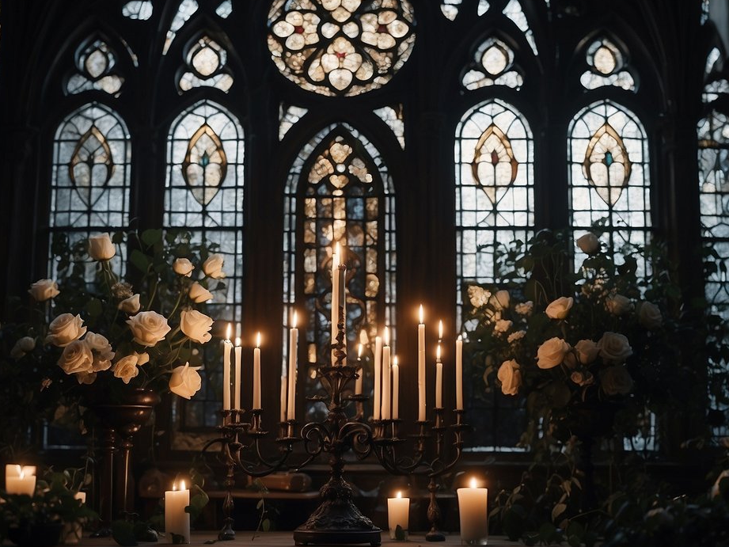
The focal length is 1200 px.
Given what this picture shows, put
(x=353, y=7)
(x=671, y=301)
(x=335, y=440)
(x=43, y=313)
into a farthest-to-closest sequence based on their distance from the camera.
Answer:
(x=353, y=7) > (x=671, y=301) > (x=43, y=313) > (x=335, y=440)

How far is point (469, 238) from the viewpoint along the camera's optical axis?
8.96 m

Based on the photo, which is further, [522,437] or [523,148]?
[523,148]

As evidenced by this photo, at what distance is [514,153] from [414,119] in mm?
810

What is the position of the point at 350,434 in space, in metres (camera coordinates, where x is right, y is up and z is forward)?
(-0.05, -0.58, 4.30)

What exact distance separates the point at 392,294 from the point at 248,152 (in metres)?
1.53

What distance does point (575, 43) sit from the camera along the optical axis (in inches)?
368

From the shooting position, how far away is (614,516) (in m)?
3.63

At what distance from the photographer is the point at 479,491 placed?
4.34 m

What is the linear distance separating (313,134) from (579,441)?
4248 mm

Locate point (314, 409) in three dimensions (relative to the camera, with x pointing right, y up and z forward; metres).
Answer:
(-0.36, -0.98, 8.66)

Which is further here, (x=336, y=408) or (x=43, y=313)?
(x=43, y=313)

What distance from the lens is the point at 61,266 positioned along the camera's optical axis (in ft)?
20.0

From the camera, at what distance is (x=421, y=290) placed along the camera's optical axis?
865cm

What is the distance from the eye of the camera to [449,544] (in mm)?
4476

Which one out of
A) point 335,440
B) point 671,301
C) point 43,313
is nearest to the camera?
point 335,440

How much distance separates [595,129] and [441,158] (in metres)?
1.26

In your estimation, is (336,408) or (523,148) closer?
(336,408)

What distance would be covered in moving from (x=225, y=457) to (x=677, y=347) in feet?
8.12

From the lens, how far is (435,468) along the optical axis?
4.58 metres

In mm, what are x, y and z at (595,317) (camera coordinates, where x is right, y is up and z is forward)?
(1007, -190, 5243)

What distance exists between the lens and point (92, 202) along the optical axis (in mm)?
9053

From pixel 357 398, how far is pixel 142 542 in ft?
3.07
